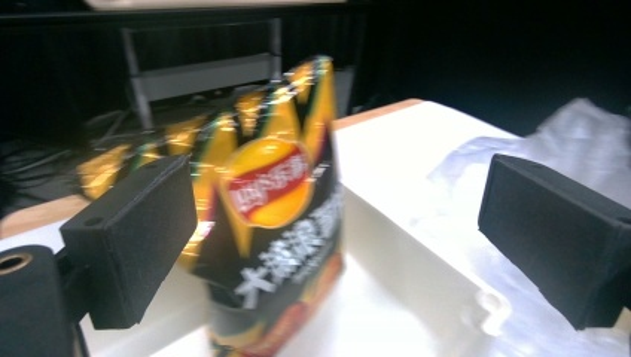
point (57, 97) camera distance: 1318 mm
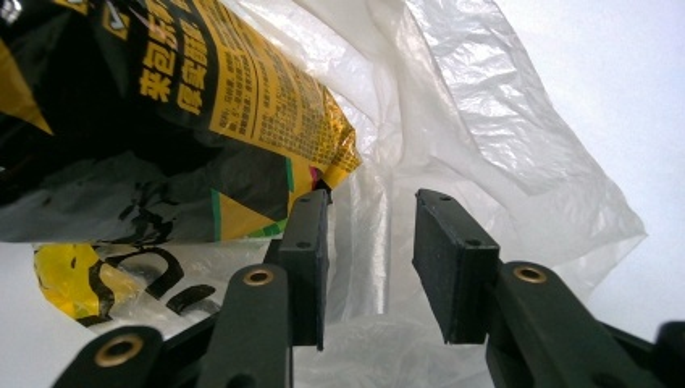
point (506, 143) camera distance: 197 mm
